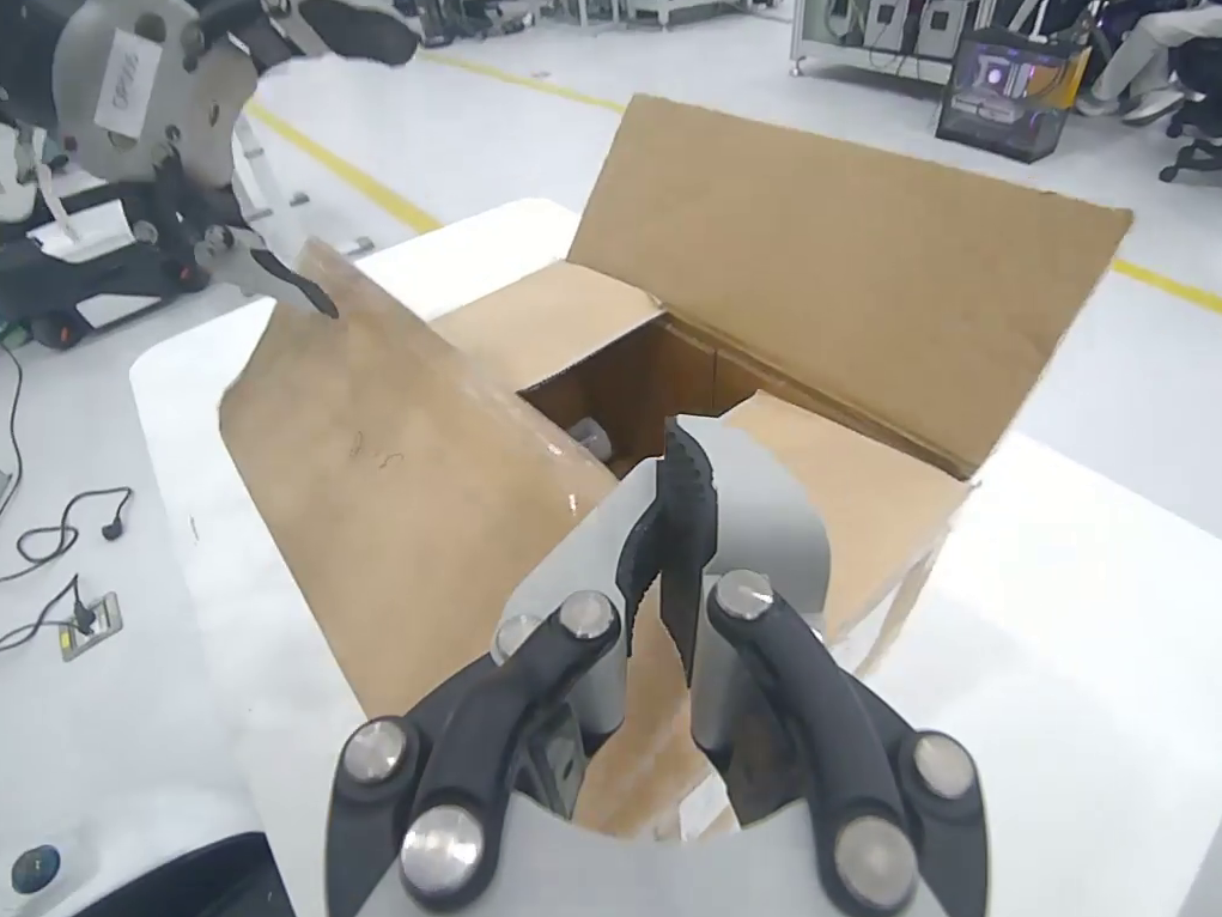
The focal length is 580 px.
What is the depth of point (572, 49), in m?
4.109
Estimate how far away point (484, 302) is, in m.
0.373
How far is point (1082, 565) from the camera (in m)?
0.389
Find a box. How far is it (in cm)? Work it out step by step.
Location: (870, 311)
Endpoints: (224, 436), (1056, 346)
Apparent span = √((1056 − 224)² + (436 − 346)²) = 837 px
Physical span ≈ 39.1 cm
Depth = focal length × physical span / apparent span = 580 × 39.1 / 837 = 27.1 cm
